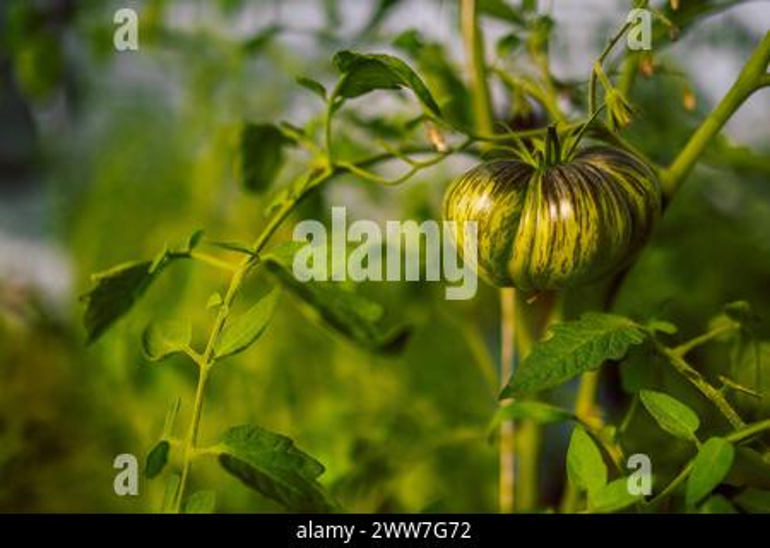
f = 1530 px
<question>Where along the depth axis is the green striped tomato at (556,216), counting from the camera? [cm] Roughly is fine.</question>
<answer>51 cm</answer>
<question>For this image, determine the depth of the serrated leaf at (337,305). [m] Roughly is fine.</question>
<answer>0.60 m</answer>
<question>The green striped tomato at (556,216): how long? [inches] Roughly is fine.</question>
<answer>3 in</answer>
